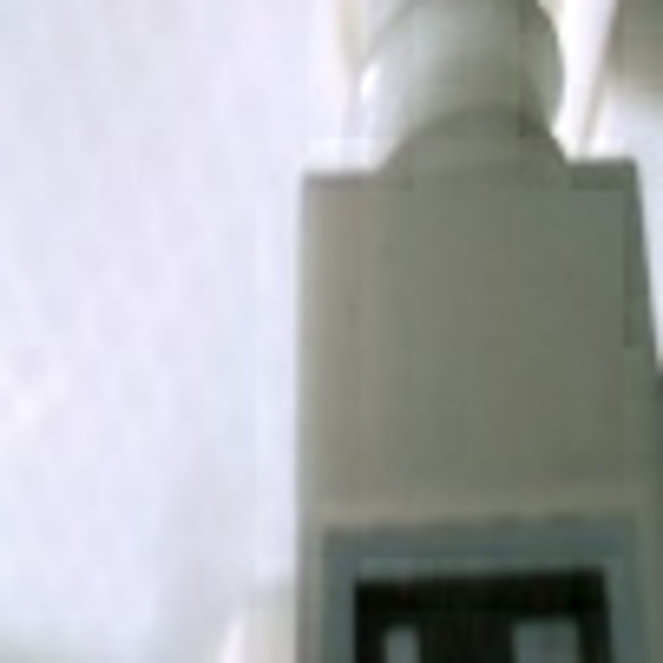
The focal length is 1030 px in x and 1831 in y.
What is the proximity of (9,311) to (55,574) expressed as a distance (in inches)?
1.49

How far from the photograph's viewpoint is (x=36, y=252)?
19.4 cm

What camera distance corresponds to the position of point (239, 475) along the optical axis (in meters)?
0.21

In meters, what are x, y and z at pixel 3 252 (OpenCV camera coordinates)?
(-0.059, -0.008, 0.195)

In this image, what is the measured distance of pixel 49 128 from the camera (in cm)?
18.5

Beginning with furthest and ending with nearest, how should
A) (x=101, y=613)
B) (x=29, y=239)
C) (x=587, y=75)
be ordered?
(x=101, y=613), (x=29, y=239), (x=587, y=75)

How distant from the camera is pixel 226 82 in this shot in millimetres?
181

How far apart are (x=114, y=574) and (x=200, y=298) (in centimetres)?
4.5

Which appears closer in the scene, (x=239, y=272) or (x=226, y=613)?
(x=239, y=272)

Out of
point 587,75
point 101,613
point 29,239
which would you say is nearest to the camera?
point 587,75

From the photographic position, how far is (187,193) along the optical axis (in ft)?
0.62

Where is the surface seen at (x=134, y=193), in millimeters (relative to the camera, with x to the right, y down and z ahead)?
(-35, -14, 189)

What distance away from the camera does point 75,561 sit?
0.22 metres

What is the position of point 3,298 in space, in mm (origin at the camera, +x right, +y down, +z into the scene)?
(-60, -3, 198)

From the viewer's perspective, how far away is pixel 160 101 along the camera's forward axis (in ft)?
0.60

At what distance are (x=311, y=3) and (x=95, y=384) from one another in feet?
0.21

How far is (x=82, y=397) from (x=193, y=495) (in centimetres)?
2.5

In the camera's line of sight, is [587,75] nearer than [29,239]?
Yes

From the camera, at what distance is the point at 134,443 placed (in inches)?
8.24

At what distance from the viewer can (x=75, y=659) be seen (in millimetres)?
230

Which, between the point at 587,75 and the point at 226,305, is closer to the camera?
the point at 587,75

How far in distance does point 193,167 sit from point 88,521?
0.05m

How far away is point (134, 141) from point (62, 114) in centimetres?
1.2
